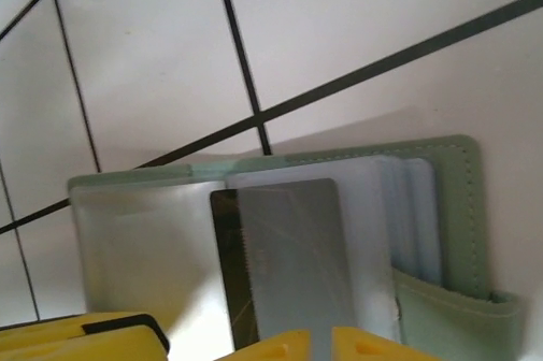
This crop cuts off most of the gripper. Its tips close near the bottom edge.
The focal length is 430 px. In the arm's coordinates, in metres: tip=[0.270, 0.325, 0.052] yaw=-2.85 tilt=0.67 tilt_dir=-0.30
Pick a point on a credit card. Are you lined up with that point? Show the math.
Credit card: at (291, 255)
Going straight down, the gripper lands at: (380, 307)
Gap right in the image ≈ -0.030 m
Gap up in the image ≈ 0.011 m
Image right, in the arm's axes = (cos(yaw), sin(yaw)) = (cos(-2.85), sin(-2.85)) = (-0.958, -0.287)
Image up, in the arm's axes = (-sin(yaw), cos(yaw)) = (0.287, -0.958)
Move = gap right · image right + gap up · image up = -0.030 · (-0.958, -0.287) + 0.011 · (0.287, -0.958) = (0.032, -0.002) m
Target = tip + move = (0.270, 0.325) + (0.032, -0.002) = (0.302, 0.323) m
Length of the move = √(0.032² + (-0.002)²) = 0.032 m
Lined up (within 0.02 m)? 0.032 ≥ 0.02, so no
